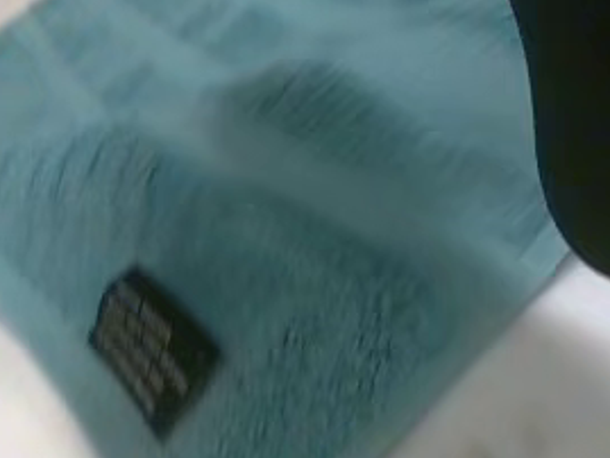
3D distance between pixel (604, 406) and pixel (391, 343) - 4.4 centimetres
line length pixel (350, 388) to pixel (270, 413) - 2.0 centimetres
pixel (604, 406) distance to camera - 16.2 centimetres
pixel (497, 418) distance from pixel (475, 436) - 0.5 centimetres
